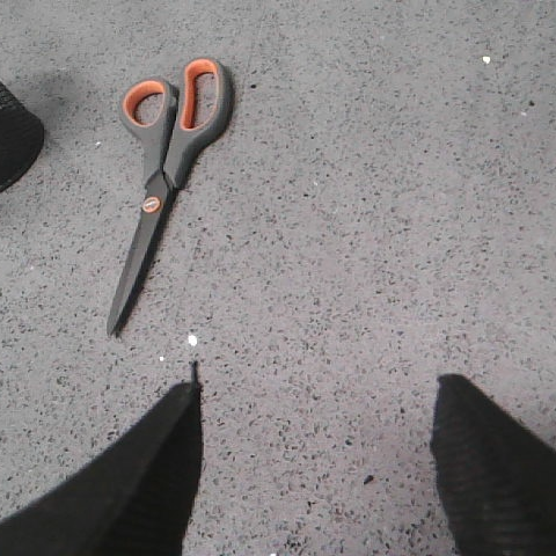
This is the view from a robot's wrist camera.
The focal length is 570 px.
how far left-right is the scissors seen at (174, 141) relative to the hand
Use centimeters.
8.9 cm to the left
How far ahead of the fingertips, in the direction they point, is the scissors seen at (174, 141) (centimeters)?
26.2 cm
